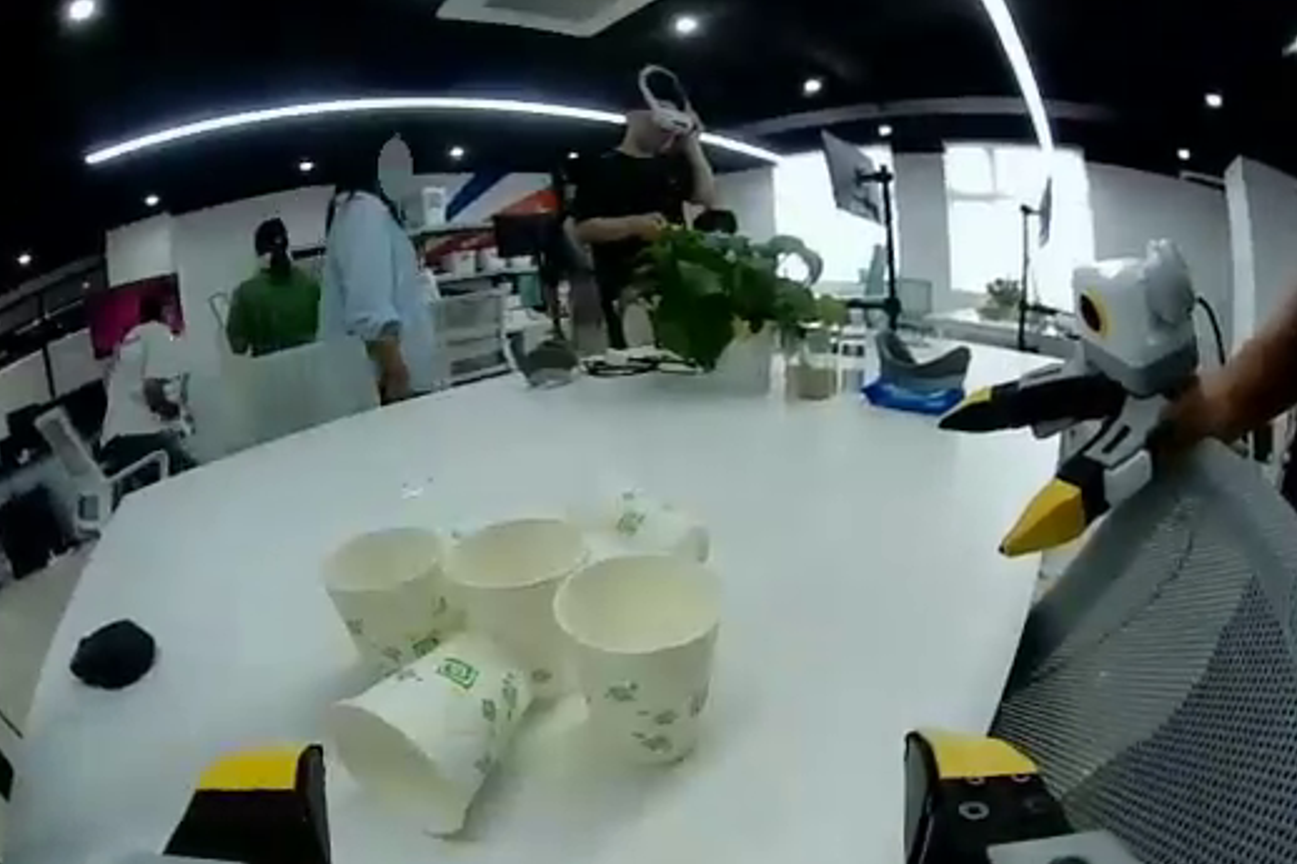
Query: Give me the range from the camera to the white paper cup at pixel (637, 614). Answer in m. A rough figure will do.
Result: From the lens, the white paper cup at pixel (637, 614) is about 0.23 m away.
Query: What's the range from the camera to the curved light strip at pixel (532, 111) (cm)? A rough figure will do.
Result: Relative to the camera, the curved light strip at pixel (532, 111) sits at a depth of 354 cm.
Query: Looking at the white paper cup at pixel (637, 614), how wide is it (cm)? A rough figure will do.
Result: The real-world width of the white paper cup at pixel (637, 614) is close to 5 cm.
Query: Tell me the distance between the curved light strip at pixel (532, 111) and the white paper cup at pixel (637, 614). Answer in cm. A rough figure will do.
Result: The real-world distance between the curved light strip at pixel (532, 111) and the white paper cup at pixel (637, 614) is approximately 473 cm.
